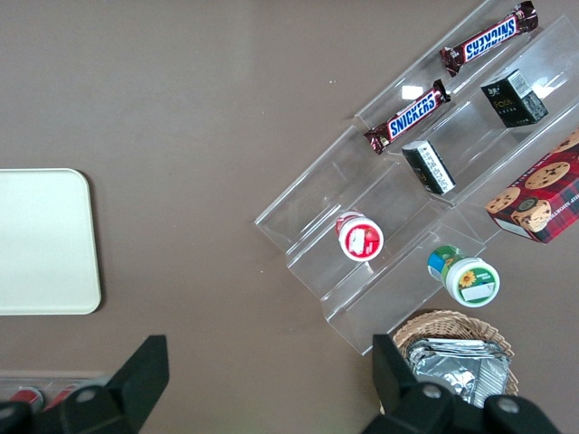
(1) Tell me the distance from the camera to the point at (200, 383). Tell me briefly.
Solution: About 25.5 inches from the camera.
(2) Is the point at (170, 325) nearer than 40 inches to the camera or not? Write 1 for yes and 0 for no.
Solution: 1
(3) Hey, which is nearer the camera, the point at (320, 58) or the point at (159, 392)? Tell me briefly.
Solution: Going with the point at (159, 392).
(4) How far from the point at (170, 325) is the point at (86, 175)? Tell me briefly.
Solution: Just about 11.4 inches.
